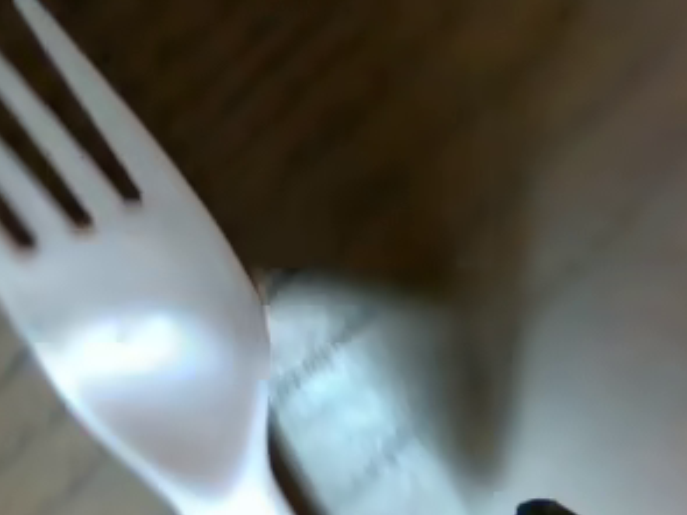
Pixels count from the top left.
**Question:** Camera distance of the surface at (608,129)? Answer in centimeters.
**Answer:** 8.4 cm

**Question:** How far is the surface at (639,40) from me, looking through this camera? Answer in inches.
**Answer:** 3.2 in

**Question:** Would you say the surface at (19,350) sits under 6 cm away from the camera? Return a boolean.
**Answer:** false

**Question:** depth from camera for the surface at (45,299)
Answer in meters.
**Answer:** 0.081 m

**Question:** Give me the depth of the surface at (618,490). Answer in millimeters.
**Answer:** 110 mm

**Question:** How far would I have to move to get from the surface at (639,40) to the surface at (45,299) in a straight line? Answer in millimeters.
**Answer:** 66 mm

